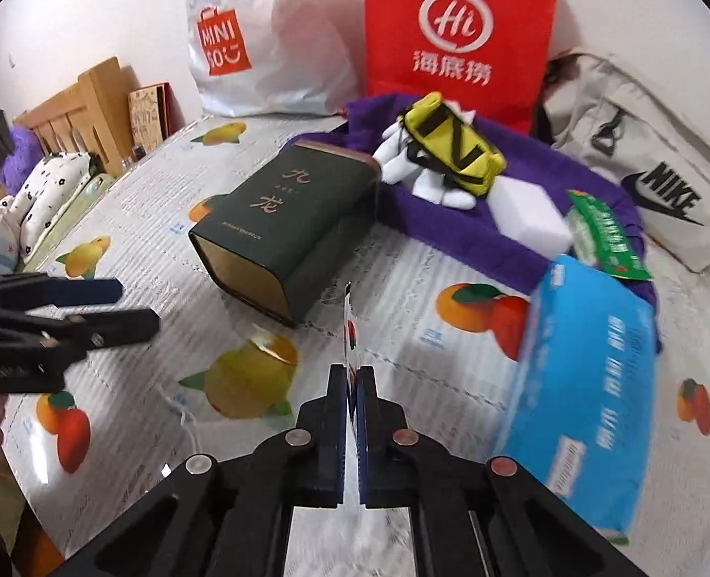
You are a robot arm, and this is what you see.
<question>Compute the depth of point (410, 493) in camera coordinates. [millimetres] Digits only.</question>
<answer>64</answer>
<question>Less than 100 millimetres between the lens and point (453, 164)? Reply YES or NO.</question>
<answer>NO.</answer>
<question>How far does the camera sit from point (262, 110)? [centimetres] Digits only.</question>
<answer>38</answer>
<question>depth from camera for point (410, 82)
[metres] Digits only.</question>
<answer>0.34</answer>
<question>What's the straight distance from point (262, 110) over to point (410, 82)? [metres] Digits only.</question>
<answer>0.20</answer>
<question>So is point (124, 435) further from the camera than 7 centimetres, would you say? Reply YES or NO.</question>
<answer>YES.</answer>
